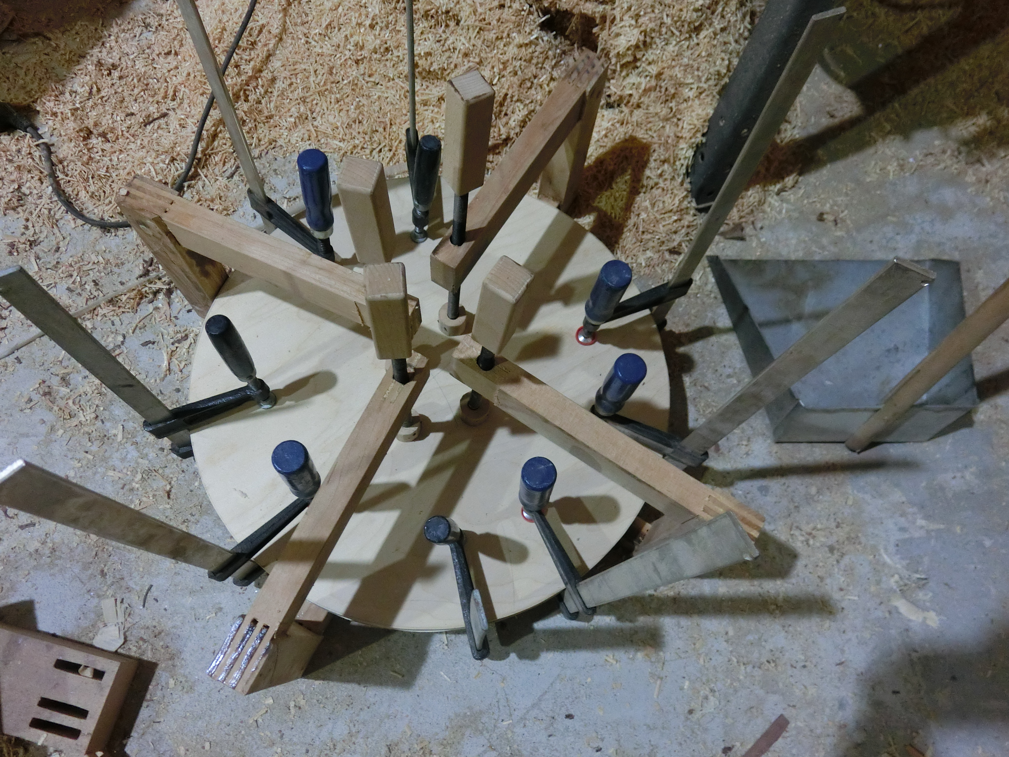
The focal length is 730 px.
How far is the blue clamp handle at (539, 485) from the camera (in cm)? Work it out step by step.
Endpoints: (540, 456), (534, 512)
Real size ≈ 5.8 cm
Size in the image = √((540 - 534)² + (512 - 456)²) = 56 px
Depth = focal length · real size / size in the image = 730 · 5.8 / 56 = 75.6 cm
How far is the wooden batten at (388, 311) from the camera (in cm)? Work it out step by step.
Endpoints: (383, 263), (395, 359)
Real size ≈ 7.7 cm
Size in the image = √((395 - 383)² + (359 - 263)²) = 97 px
Depth = focal length · real size / size in the image = 730 · 7.7 / 97 = 57.9 cm
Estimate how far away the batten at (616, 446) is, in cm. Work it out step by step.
Endpoints: (453, 355), (754, 538)
Real size ≈ 36.5 cm
Size in the image = √((754 - 453)² + (538 - 355)²) = 352 px
Depth = focal length · real size / size in the image = 730 · 36.5 / 352 = 75.7 cm
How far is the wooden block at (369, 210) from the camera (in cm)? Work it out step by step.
Endpoints: (356, 157), (375, 263)
Real size ≈ 9.0 cm
Size in the image = √((375 - 356)² + (263 - 157)²) = 108 px
Depth = focal length · real size / size in the image = 730 · 9.0 / 108 = 60.8 cm
